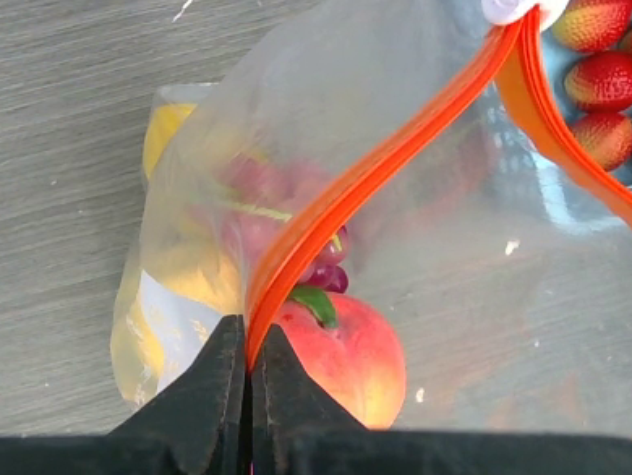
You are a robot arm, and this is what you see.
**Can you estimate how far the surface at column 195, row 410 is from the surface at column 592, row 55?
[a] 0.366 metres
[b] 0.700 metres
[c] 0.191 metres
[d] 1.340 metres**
[a]

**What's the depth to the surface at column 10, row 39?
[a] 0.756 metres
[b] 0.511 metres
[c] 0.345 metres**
[c]

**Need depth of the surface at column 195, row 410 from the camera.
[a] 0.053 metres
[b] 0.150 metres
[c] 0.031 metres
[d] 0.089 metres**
[d]

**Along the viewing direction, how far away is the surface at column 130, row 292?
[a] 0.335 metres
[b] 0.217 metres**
[a]

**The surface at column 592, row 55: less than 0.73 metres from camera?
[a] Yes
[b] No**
[a]

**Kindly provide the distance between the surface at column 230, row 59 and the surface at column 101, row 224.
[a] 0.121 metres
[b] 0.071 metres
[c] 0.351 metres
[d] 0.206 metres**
[a]

